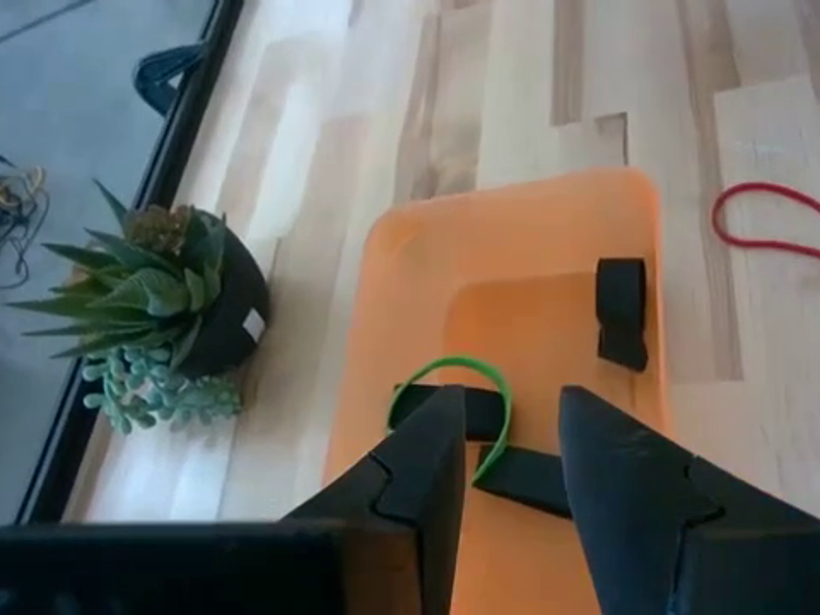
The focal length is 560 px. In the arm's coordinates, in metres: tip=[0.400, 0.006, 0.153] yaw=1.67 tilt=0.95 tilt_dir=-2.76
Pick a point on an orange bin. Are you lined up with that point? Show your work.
Orange bin: at (422, 272)
Where the gripper would land if lowered vertically: (619, 529)
Error right in the image ≈ -0.073 m
Error up in the image ≈ 0.121 m
Image right, in the arm's axes = (cos(yaw), sin(yaw)) = (cos(1.67), sin(1.67)) = (-0.099, 0.995)
Image up, in the arm's axes = (-sin(yaw), cos(yaw)) = (-0.995, -0.099)
Move = error right × image right + error up × image up = -0.073 × (-0.099, 0.995) + 0.121 × (-0.995, -0.099) = (-0.113, -0.085) m
Target = tip + move = (0.400, 0.006) + (-0.113, -0.085) = (0.287, -0.079) m
Length of the move = √((-0.113)² + (-0.085)²) = 0.141 m
Lined up (within 0.02 m)? 0.141 ≥ 0.02, so no
